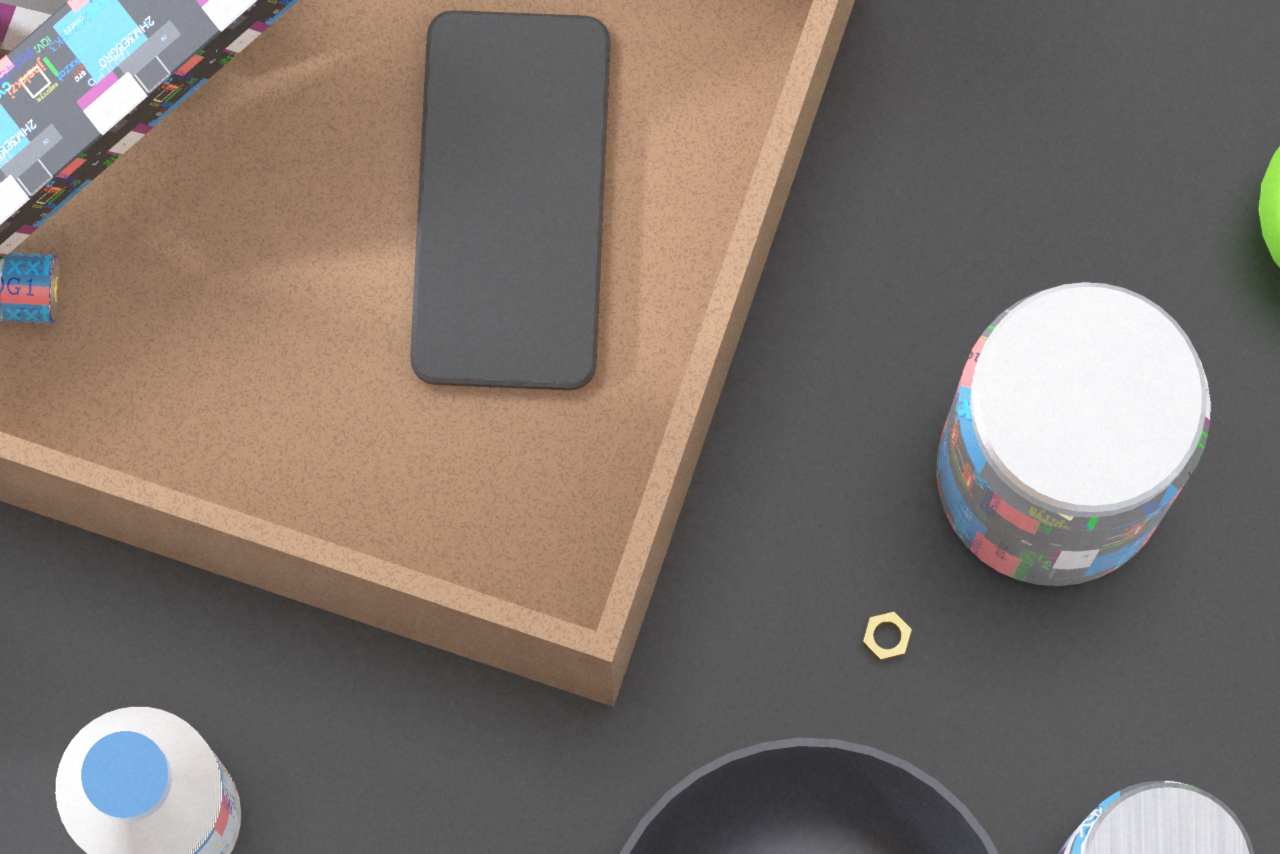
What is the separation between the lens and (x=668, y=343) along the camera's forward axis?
68.36 inches

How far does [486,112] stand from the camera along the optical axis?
1.745m

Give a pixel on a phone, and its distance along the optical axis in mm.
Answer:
(510, 200), 1738 mm

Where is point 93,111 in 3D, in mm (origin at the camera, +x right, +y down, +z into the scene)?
(-195, -113, 1642)

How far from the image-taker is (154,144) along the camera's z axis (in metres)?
1.751

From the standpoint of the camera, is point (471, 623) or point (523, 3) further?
point (523, 3)

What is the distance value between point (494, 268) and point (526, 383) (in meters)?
0.046

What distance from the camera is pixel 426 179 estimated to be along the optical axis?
174.0 centimetres

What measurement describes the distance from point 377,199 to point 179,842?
0.278 meters

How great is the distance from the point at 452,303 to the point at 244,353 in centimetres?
8.1

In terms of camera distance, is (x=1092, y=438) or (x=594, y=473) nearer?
(x=1092, y=438)

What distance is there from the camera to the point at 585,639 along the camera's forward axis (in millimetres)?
1597

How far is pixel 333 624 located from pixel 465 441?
0.278ft

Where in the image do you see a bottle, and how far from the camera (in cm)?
(146,788), 157.3 cm

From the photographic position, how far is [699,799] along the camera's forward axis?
1667mm

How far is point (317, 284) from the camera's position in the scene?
174.1cm

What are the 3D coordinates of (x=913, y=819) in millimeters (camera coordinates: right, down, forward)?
(100, 143, 1676)

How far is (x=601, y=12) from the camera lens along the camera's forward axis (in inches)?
69.33

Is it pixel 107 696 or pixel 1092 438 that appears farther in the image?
pixel 107 696
